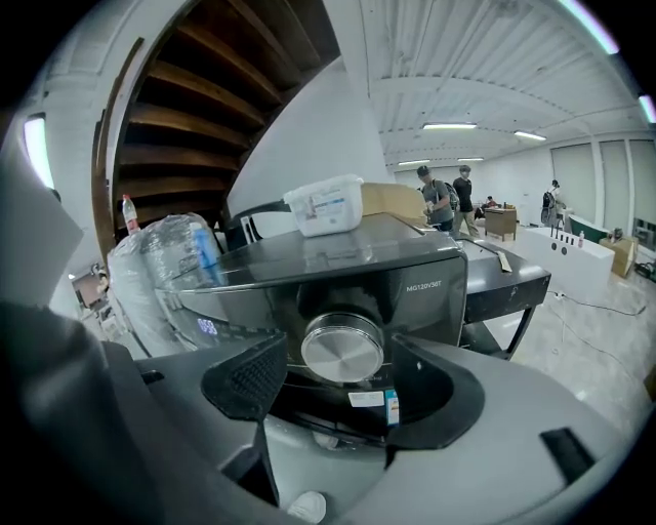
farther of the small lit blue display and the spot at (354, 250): small lit blue display
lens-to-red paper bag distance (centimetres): Red paper bag not found.
